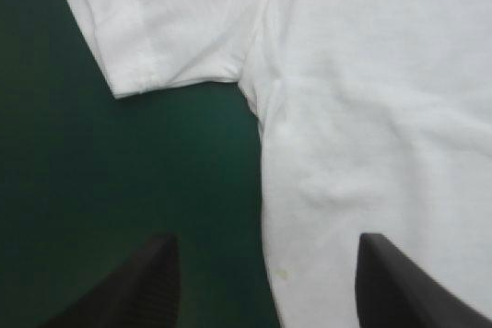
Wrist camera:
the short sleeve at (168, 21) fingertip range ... 0.159 m
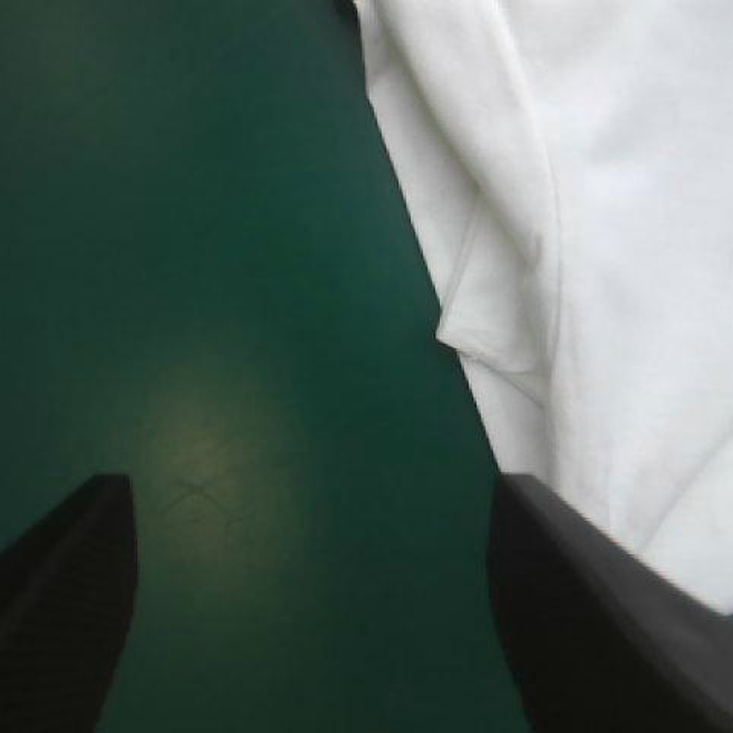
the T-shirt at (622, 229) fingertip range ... 0.178 m
